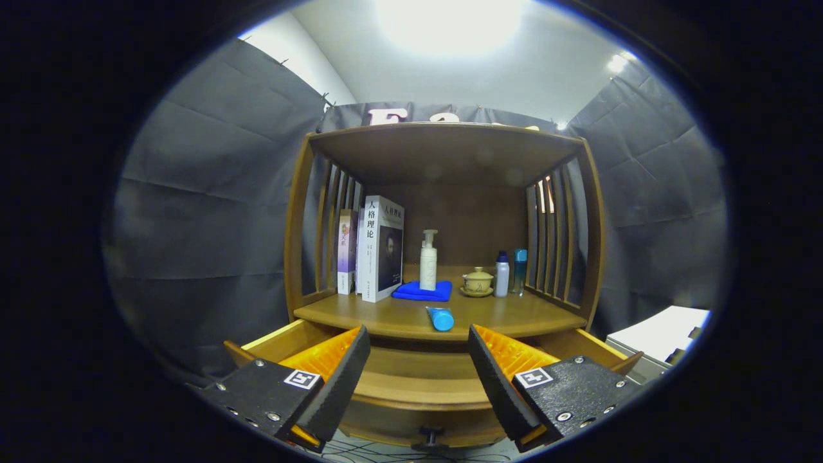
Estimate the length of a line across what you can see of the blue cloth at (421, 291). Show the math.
True size: about 13.7 cm
Edges: (395, 291), (451, 291)
Size in pixels = 451 - 395 = 56 px
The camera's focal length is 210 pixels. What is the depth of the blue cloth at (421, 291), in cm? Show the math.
Distance = focal length * true size / size in pixels = 210 * 13.7 / 56 = 51.4 cm
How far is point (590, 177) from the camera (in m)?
0.259
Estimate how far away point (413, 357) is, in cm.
37.4
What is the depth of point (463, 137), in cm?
35.1
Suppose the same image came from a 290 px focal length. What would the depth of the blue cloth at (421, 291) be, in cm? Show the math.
Distance = focal length * true size / size in pixels = 290 * 13.7 / 56 = 70.9 cm
